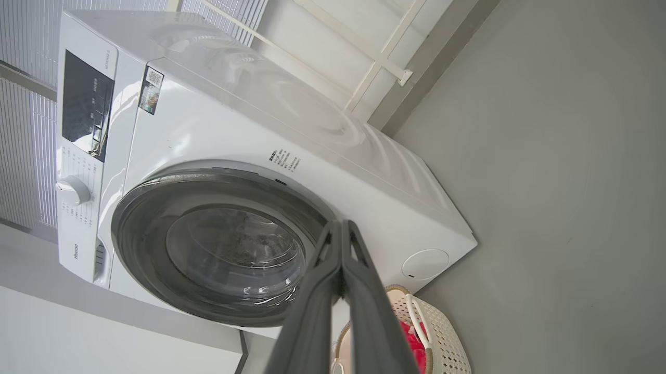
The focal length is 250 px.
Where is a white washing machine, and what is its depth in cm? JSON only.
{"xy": [216, 160], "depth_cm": 41.2}
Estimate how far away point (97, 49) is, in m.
0.31
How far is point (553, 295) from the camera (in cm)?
39.6
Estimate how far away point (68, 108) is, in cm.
34.6
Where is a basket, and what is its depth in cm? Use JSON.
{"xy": [447, 360], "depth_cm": 37.6}
